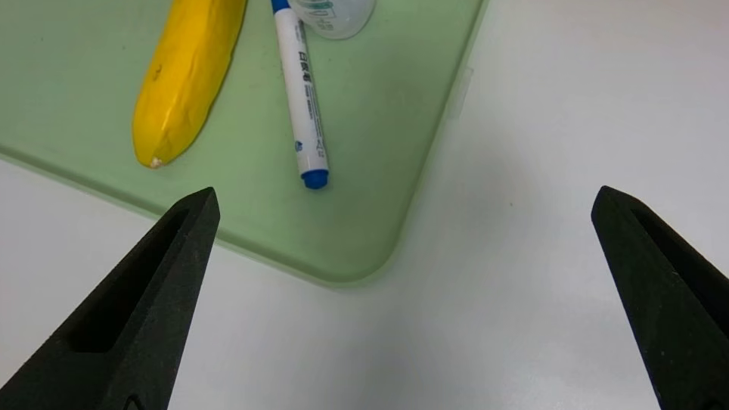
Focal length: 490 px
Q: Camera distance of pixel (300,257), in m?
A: 0.279 m
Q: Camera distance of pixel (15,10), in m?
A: 0.355 m
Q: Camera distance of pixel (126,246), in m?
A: 0.306 m
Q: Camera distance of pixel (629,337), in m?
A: 0.239 m
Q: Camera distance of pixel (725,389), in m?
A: 0.071 m
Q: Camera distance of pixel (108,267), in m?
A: 0.307 m
